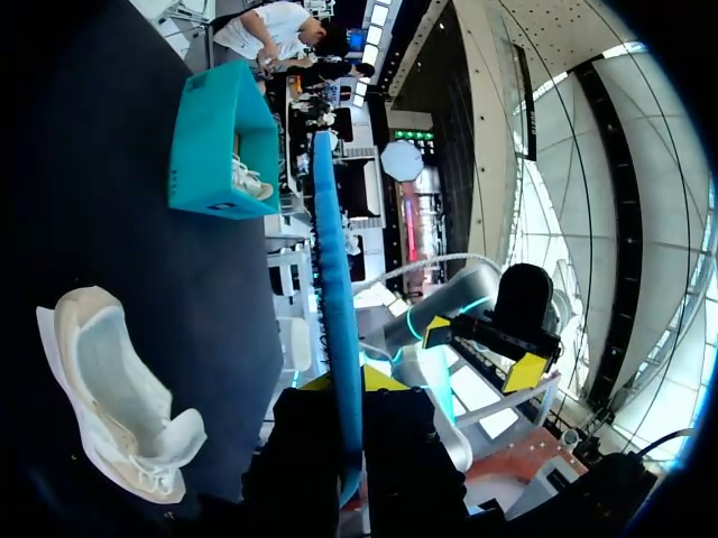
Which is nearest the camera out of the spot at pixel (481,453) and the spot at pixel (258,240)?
the spot at pixel (258,240)
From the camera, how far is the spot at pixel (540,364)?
around 0.13 m
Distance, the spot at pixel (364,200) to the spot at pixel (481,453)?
around 6.80 m
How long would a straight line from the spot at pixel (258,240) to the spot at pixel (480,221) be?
around 5.69 m
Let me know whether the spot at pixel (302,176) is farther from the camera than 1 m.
yes
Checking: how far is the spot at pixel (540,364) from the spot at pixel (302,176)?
around 2.61 m
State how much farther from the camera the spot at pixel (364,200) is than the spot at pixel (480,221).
around 1.73 m
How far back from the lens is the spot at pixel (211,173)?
around 0.31 m
